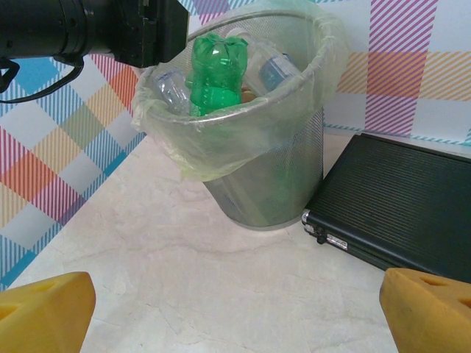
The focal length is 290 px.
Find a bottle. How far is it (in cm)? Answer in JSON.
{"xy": [218, 58], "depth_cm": 37.1}
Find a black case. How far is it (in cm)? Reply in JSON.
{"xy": [391, 204], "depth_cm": 41.8}
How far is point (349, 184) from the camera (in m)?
0.460
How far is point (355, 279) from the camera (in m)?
0.429
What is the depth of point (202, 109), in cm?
39.9
